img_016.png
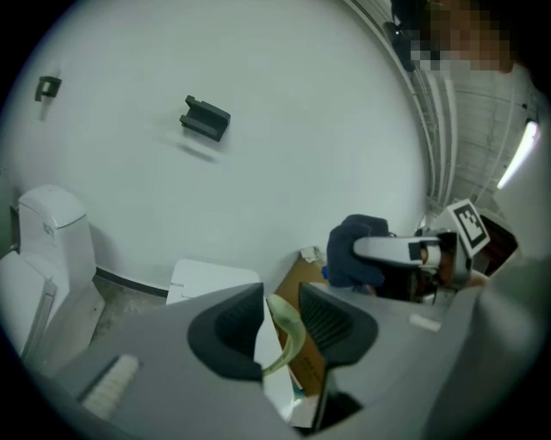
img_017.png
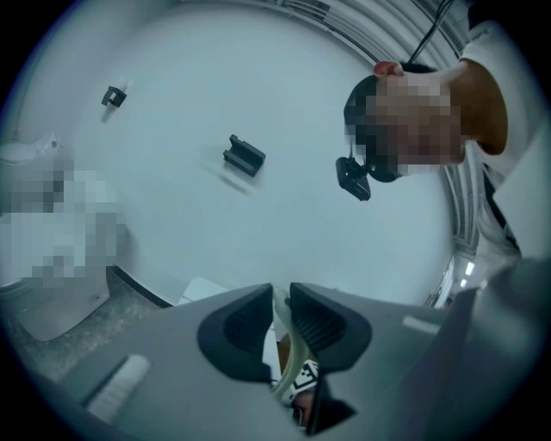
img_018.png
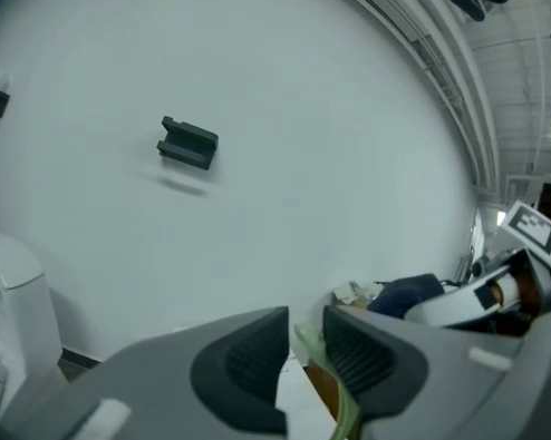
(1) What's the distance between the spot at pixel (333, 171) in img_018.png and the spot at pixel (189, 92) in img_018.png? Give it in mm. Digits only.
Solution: 653
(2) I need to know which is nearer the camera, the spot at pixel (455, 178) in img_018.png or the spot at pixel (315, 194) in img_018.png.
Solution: spot at pixel (315, 194) in img_018.png
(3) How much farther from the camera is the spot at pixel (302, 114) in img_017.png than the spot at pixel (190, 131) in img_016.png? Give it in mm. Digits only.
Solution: 186
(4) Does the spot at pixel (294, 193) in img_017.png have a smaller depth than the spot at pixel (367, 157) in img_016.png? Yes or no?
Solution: yes
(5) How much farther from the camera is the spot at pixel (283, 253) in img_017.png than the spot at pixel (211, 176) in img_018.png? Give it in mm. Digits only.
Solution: 111
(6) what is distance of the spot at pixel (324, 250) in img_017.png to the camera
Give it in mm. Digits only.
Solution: 723
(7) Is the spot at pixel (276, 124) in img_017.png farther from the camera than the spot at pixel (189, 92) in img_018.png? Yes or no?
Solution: yes
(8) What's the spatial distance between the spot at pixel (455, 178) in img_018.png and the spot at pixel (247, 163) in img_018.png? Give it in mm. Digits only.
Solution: 2326
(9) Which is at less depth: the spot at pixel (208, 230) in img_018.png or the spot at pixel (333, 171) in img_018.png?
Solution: spot at pixel (208, 230) in img_018.png
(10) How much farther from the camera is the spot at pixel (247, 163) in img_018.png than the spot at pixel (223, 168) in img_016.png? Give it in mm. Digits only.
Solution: 85
